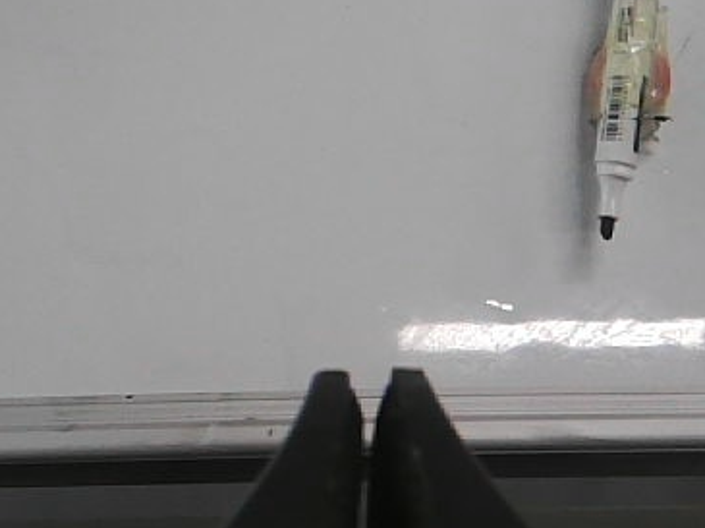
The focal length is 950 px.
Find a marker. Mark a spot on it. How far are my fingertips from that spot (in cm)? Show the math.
Where the fingertips would meet: pixel (364, 439), depth: about 11.6 cm
Marker: pixel (630, 51), depth: about 33.6 cm
Ahead = object depth - fingertip depth = 33.6 - 11.6 = 22.0 cm
Right of the fingertips: about 9.3 cm
Down from the fingertips: about -7.4 cm
Distance = sqrt(ahead^2 + right^2 + down^2) = sqrt(22.0^2 + 9.3^2 + (-7.4)^2) = 25.0 cm
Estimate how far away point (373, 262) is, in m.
0.337
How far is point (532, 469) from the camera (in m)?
0.327
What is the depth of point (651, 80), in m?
0.337
